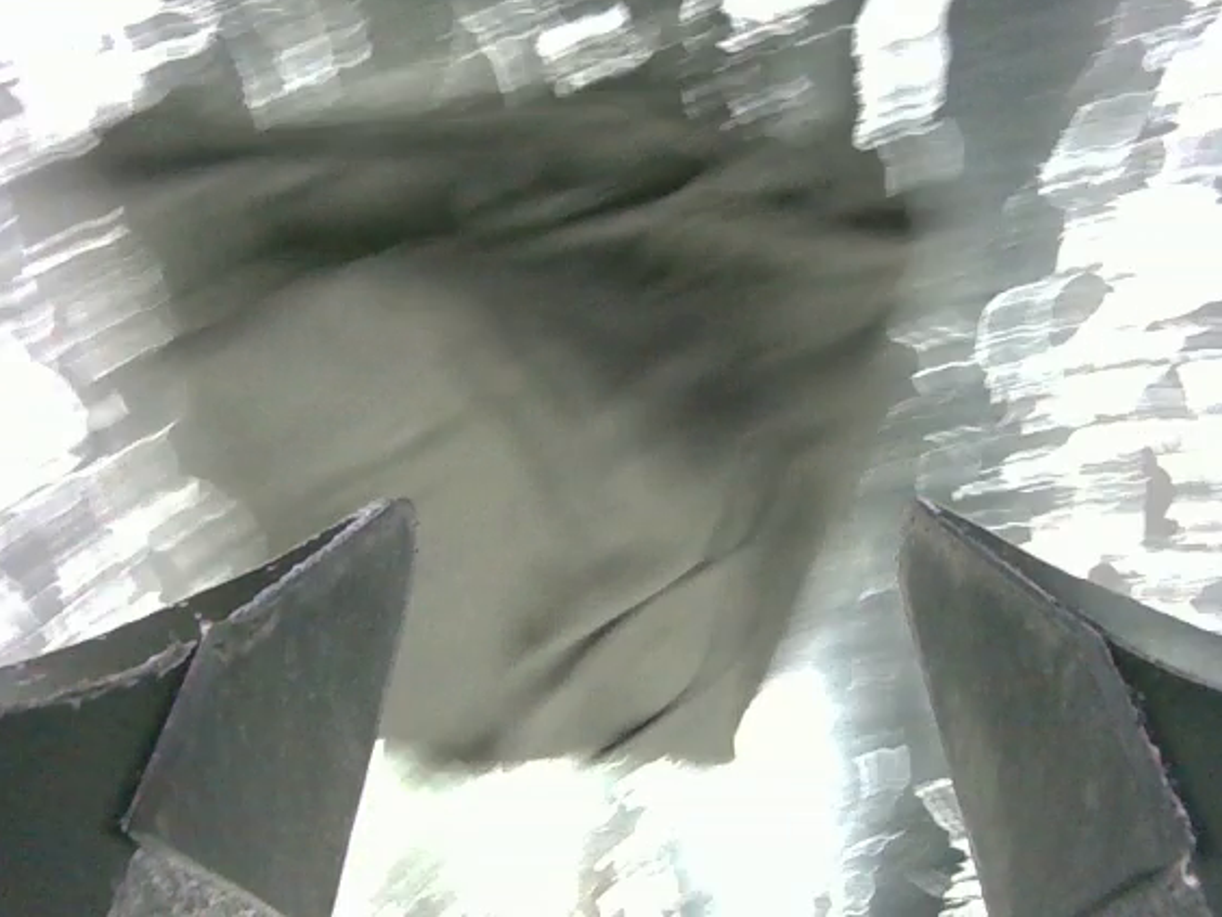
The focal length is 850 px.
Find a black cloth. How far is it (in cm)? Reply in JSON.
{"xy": [577, 326], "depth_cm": 29.0}
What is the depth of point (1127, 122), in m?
0.246
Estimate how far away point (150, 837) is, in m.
0.074
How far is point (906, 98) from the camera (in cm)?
25.0
